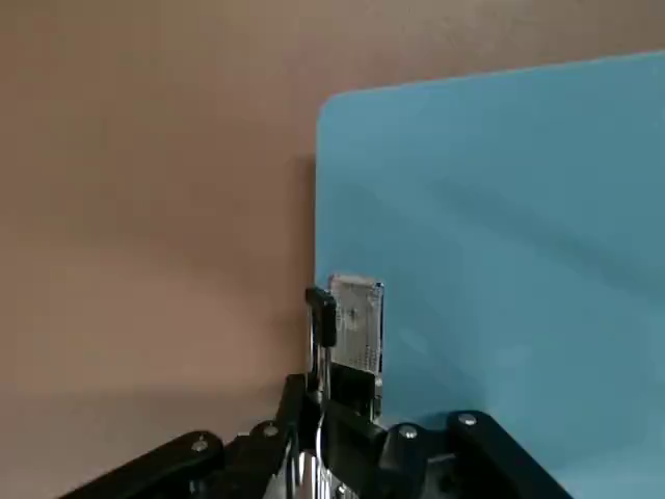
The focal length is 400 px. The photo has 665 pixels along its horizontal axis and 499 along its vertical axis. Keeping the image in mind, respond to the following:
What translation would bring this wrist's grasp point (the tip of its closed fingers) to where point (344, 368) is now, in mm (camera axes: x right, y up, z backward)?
(12, 15, 20)

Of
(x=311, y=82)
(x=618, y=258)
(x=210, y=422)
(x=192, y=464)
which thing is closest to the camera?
(x=192, y=464)

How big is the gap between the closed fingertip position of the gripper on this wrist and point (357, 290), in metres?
0.049

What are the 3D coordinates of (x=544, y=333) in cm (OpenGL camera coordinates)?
(6.6, -2.6, -12.5)

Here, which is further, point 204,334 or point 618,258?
point 204,334

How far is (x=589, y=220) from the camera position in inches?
4.81

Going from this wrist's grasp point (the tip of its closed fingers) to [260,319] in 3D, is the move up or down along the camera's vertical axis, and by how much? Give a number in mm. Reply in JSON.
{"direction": "up", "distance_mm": 24}

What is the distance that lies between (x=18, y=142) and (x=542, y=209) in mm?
206

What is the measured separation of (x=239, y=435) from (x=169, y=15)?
0.187 metres

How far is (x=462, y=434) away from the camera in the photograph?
109 mm

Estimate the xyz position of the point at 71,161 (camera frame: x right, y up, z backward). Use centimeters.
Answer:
(-11.2, 3.8, -17.0)

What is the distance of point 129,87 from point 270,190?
0.072 m

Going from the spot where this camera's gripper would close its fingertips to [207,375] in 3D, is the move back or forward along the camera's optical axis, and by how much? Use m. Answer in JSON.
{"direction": "forward", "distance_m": 0.030}

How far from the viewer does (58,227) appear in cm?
17.4

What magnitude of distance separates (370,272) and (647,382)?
8.9 centimetres

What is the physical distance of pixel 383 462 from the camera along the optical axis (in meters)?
0.099

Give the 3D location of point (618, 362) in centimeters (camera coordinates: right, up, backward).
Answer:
(8.6, -3.4, -12.1)

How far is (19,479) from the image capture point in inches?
7.50

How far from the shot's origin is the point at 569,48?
167 millimetres

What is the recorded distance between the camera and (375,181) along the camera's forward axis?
0.136m

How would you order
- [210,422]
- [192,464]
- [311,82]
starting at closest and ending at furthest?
[192,464] → [311,82] → [210,422]

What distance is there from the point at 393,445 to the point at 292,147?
0.122 m

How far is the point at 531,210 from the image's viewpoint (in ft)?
0.412

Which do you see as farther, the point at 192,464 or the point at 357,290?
the point at 357,290

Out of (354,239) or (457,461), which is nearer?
(457,461)

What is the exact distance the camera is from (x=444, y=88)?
0.425ft

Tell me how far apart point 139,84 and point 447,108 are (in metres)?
0.125
